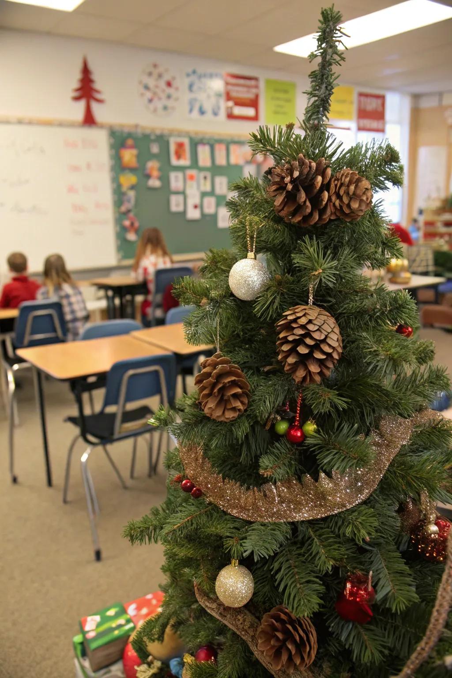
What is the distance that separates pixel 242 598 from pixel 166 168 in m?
5.74

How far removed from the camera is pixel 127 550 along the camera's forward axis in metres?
2.29

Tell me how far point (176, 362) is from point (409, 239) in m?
4.15

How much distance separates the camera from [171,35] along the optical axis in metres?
5.11

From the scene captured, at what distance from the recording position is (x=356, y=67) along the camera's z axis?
660cm

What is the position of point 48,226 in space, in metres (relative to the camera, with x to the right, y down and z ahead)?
(-1.78, -1.13, 5.30)

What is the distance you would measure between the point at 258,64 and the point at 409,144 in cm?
390

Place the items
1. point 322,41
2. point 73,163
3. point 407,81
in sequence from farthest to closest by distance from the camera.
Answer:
point 407,81
point 73,163
point 322,41

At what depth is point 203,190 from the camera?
6406mm

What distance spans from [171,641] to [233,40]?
18.0 feet

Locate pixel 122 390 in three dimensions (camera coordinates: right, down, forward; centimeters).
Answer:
(-45, 22, 228)

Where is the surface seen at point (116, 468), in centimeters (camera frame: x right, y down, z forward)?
(-62, 73, 300)

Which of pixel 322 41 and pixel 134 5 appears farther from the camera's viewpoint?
pixel 134 5

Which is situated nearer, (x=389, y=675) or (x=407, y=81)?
(x=389, y=675)

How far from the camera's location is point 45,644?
1.79m

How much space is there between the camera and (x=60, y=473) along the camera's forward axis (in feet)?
9.79

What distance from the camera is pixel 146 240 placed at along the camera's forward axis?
193 inches

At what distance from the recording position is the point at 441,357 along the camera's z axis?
431 centimetres

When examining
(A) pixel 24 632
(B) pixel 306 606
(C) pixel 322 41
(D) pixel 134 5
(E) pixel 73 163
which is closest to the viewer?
(B) pixel 306 606

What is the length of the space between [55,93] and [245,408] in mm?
5285

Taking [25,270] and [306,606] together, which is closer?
[306,606]

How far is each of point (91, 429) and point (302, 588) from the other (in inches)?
71.2

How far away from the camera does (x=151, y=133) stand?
5.82 m
